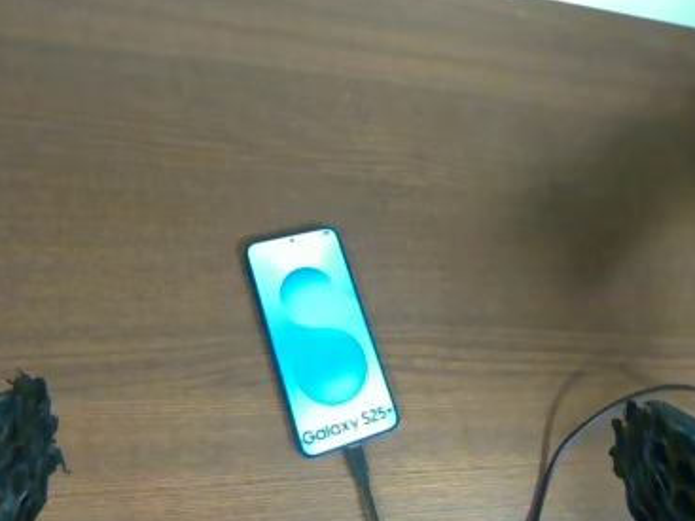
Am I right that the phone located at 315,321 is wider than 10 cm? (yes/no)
No.

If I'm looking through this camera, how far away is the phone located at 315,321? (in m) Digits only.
0.454

